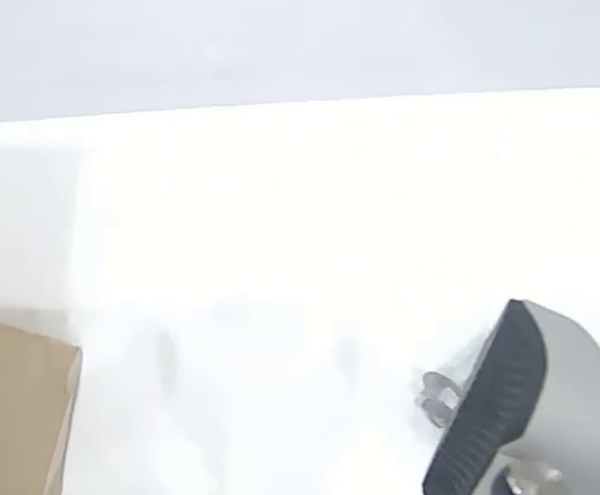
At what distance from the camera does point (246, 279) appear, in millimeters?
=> Depth: 374 millimeters.
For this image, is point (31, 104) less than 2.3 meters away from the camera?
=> yes
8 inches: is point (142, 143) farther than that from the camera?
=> yes
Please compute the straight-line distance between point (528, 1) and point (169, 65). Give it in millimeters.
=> roughly 710 millimeters
